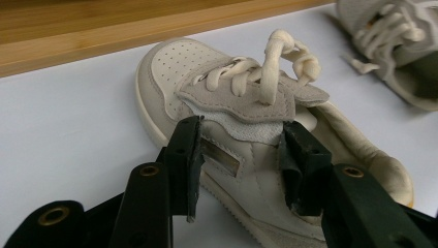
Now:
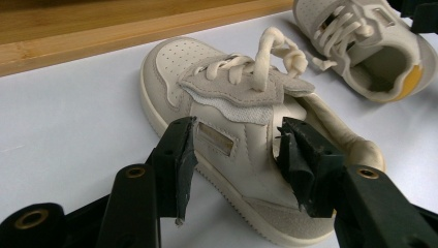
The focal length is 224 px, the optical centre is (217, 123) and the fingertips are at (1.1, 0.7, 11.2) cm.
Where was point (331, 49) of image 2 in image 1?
[373, 51]
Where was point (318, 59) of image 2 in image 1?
[358, 61]
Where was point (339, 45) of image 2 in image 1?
[383, 48]
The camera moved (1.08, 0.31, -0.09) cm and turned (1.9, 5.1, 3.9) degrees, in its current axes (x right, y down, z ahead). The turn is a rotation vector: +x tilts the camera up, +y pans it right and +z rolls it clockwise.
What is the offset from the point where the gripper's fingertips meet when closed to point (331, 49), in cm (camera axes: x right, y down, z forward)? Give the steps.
In image 1: (373, 51)
Lens distortion: small
Corrected for the turn = (373, 51) rotated by (-1.9, -5.1, -3.9) degrees = (339, 54)
Disparity in x = 339 - 331 = 8 px, too small to triangulate
Depth by eye ≈ 22.8 cm
Right of the camera = (x - centre x) · depth / focal length = (331 - 217) · 22.8 / 224 = 11.6 cm
Down from the camera = (y - centre y) · depth / focal length = (49 - 123) · 22.8 / 224 = -7.5 cm
Offset = (right, down, depth) - fingertips = (11.6, -7.5, 22.8) - (1.1, 0.7, 11.2) = (10.5, -8.2, 11.6) cm
Between the fingers? no
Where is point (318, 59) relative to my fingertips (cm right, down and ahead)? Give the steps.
In image 1: (358, 61)
Lens distortion: small
Corrected for the turn = (358, 61) rotated by (-1.9, -5.1, -3.9) degrees = (327, 63)
Disparity in x = 327 - 318 = 9 px, too small to triangulate
Depth by eye ≈ 23.7 cm
Right of the camera = (x - centre x) · depth / focal length = (318 - 217) · 23.7 / 224 = 10.7 cm
Down from the camera = (y - centre y) · depth / focal length = (59 - 123) · 23.7 / 224 = -6.8 cm
Offset = (right, down, depth) - fingertips = (10.7, -6.8, 23.7) - (1.1, 0.7, 11.2) = (9.6, -7.5, 12.5) cm
Between the fingers? no
